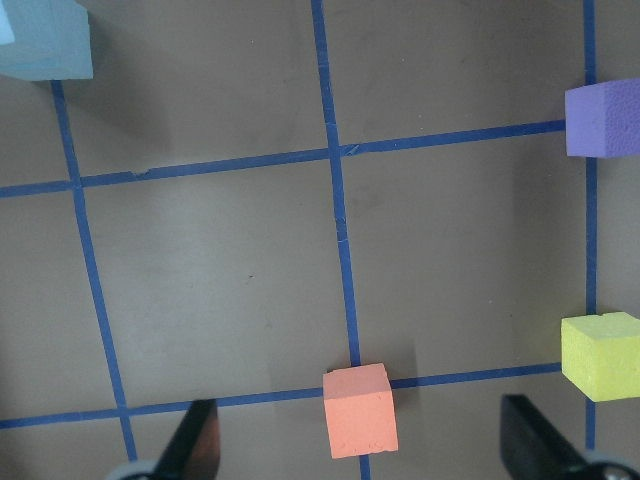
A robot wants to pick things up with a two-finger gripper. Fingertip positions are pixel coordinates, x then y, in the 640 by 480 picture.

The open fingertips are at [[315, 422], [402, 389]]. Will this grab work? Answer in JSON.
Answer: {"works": true}

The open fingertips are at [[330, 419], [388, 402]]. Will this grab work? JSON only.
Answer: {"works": false, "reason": "too_narrow"}

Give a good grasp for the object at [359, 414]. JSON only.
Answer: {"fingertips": [[316, 412], [402, 401]]}

